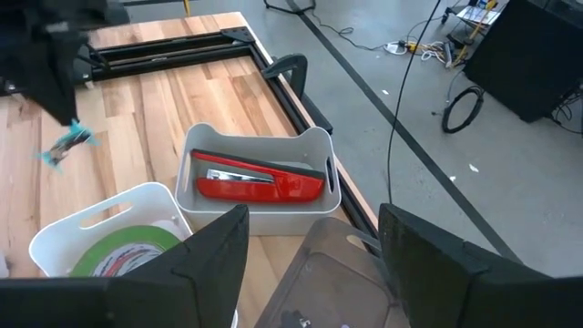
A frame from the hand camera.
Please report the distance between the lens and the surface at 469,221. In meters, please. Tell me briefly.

It's about 1.45 metres away.

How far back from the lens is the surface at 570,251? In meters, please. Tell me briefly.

Close to 1.41 metres.

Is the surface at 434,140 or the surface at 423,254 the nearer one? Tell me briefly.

The surface at 423,254 is closer to the camera.

